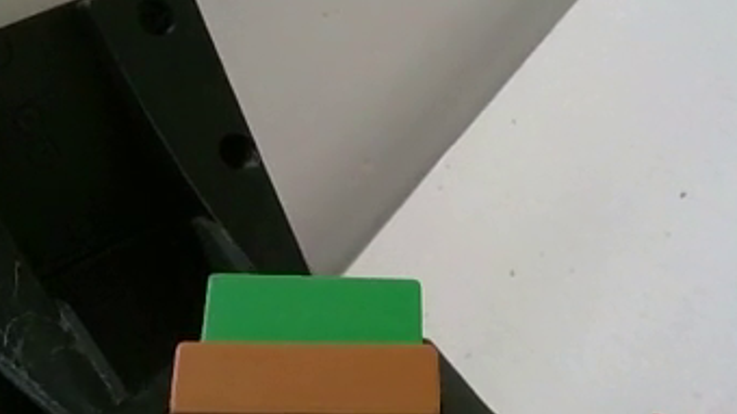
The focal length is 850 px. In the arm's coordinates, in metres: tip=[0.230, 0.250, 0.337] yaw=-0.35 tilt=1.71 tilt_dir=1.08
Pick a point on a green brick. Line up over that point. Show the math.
Green brick: at (250, 308)
Where the gripper would land: below the picture
Gap right in the picture ~ 0.013 m
Gap up in the picture ~ -0.016 m (measured in the arm's xy plane; from this camera angle, the point appears above the landing spot)
Picture right, in the arm's axes = (cos(yaw), sin(yaw)) = (cos(-0.35), sin(-0.35)) = (0.939, -0.343)
Picture up, in the arm's axes = (-sin(yaw), cos(yaw)) = (0.343, 0.939)
Move = gap right * picture right + gap up * picture up = 0.013 * (0.939, -0.343) + (-0.016) * (0.343, 0.939) = (0.007, -0.019) m
New position = tip + move = (0.230, 0.250) + (0.007, -0.019) = (0.237, 0.231) m
Distance to move = sqrt(0.007**2 + (-0.019)**2) = 0.02025 m
Already lined up (within 0.02 m)? 0.02025 >= 0.02, so no
